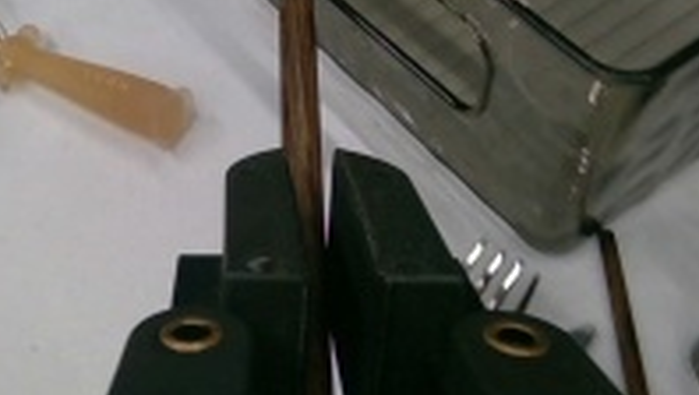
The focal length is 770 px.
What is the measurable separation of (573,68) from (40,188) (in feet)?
0.540

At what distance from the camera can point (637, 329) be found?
214 mm

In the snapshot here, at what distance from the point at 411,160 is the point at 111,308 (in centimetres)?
10.1

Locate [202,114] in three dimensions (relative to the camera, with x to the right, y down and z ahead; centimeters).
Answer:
(-5.0, -2.8, 25.4)

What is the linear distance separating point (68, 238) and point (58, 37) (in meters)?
0.090

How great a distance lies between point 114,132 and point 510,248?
13.1 cm

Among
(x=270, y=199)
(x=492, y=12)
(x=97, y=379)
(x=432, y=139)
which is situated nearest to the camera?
(x=270, y=199)

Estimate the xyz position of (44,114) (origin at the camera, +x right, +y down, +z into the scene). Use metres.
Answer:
(-0.107, -0.029, 0.256)

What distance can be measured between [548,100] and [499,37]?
0.018 m

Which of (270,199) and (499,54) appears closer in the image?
(270,199)

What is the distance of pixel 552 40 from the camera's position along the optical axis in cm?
16.8

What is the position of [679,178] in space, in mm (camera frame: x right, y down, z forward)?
(94, -6, 239)

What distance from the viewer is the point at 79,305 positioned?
0.712ft

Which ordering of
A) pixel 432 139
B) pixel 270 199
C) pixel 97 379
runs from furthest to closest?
pixel 432 139
pixel 97 379
pixel 270 199

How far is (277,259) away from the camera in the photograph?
0.076 m

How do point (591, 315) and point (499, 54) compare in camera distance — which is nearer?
point (499, 54)

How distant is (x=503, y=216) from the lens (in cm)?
23.1

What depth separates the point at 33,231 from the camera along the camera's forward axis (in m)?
0.230

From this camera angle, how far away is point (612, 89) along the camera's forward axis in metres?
0.165

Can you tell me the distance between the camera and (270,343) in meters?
0.074

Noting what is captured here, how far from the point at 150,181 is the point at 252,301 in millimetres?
176

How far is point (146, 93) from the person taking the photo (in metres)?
0.239

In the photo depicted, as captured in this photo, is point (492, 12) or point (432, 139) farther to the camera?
point (432, 139)
